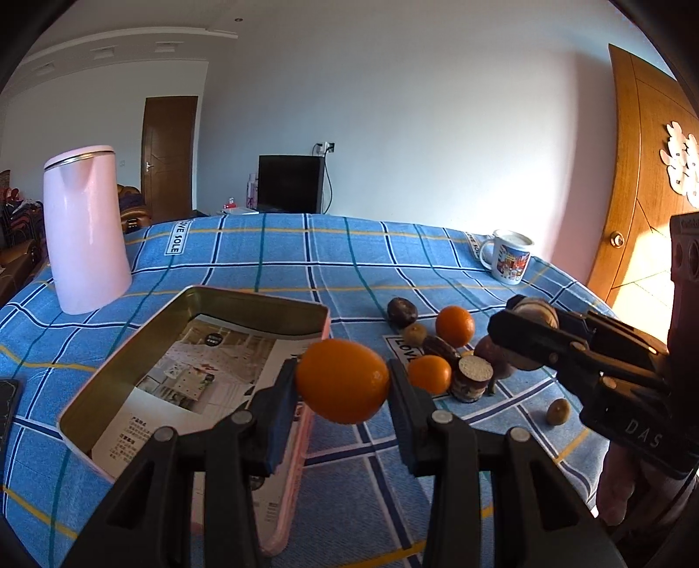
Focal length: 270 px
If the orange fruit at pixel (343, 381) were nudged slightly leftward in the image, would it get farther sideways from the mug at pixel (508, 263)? yes
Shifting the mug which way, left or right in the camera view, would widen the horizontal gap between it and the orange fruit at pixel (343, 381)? right
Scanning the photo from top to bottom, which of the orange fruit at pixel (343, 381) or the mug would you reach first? the mug
